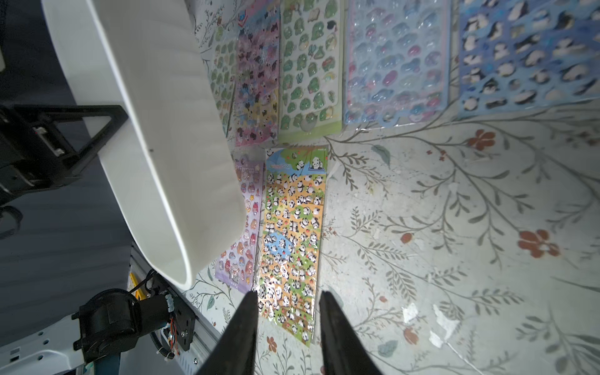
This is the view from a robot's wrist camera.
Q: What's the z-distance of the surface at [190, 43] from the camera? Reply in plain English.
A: The surface at [190, 43] sits 153 millimeters from the camera.
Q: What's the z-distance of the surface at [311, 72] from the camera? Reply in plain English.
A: The surface at [311, 72] sits 266 millimeters from the camera.
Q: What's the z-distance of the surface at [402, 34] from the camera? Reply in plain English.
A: The surface at [402, 34] sits 203 millimeters from the camera.
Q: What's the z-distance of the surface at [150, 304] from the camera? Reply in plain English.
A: The surface at [150, 304] sits 427 millimeters from the camera.
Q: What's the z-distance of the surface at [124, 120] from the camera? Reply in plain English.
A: The surface at [124, 120] sits 230 millimeters from the camera.
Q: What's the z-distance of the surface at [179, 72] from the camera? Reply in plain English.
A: The surface at [179, 72] sits 142 millimeters from the camera.
